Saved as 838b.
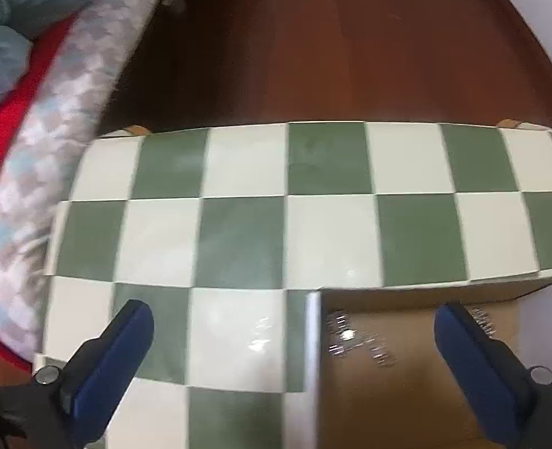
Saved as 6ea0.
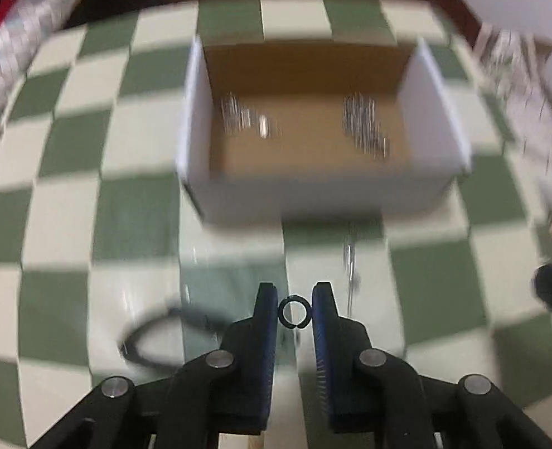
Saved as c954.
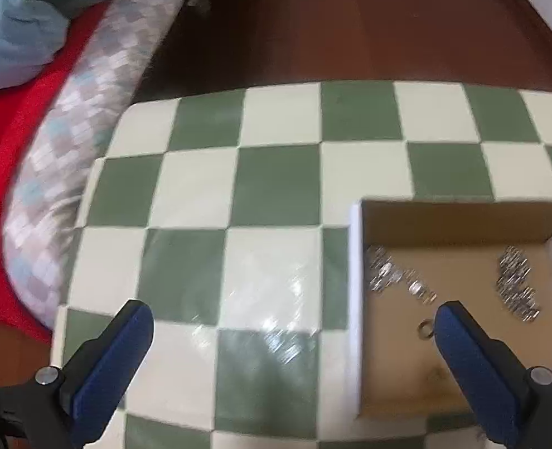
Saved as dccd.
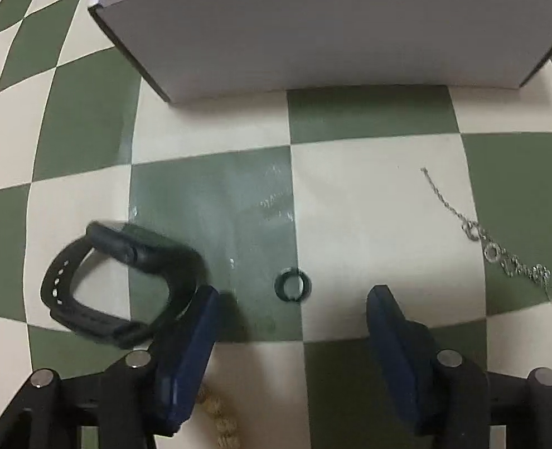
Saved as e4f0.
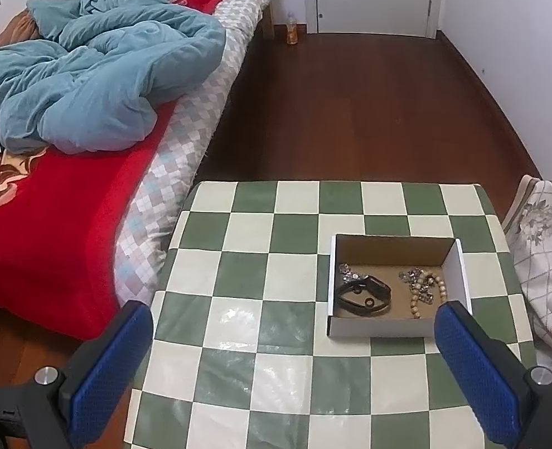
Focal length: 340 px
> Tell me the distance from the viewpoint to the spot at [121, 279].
Roughly 527 millimetres.
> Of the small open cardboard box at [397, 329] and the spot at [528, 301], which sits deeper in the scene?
Farther: the spot at [528, 301]
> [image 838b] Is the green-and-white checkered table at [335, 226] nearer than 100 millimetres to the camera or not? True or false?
False
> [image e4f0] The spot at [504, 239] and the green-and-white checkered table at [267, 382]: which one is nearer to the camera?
That's the green-and-white checkered table at [267, 382].
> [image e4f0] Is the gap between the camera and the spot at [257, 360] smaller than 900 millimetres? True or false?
True
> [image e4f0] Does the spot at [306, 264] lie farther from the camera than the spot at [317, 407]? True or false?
True
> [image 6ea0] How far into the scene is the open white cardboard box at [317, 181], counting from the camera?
Depth: 198 millimetres.
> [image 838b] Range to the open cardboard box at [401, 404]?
Its depth is about 219 millimetres.
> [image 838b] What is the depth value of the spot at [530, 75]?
It's roughly 874 millimetres from the lens.
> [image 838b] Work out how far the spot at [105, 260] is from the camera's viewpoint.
Looks like 285 millimetres.
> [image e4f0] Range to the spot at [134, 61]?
About 561 millimetres from the camera.
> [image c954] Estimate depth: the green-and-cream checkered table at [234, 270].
Maybe 261 millimetres.
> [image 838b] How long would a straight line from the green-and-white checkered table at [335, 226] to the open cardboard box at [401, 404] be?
Straight line: 154 millimetres.
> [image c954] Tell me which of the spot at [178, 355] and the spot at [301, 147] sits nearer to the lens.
The spot at [178, 355] is closer to the camera.
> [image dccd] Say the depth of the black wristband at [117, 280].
About 143 millimetres.
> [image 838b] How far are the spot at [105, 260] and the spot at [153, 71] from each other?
My estimate is 925 millimetres.
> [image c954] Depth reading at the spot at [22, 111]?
That's 332 millimetres.
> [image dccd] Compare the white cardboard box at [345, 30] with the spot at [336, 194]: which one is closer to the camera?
Should be the white cardboard box at [345, 30].
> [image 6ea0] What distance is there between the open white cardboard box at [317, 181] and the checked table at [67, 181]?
I'd say 220 millimetres.
